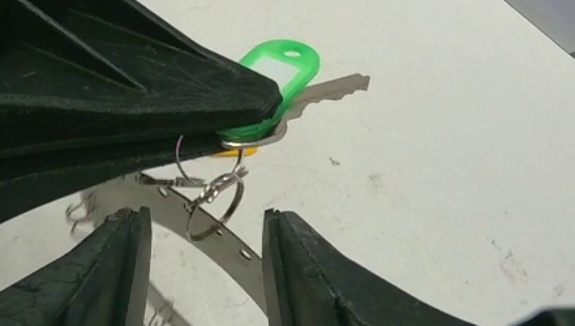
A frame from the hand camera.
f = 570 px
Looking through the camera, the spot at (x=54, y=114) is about 5.1 in away.
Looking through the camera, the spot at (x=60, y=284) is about 3.5 in away.
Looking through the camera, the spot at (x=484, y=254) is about 17.8 in away.
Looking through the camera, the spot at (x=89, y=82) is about 5.7 in away.
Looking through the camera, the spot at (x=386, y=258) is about 17.5 in away.
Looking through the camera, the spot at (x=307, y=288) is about 3.7 in away.
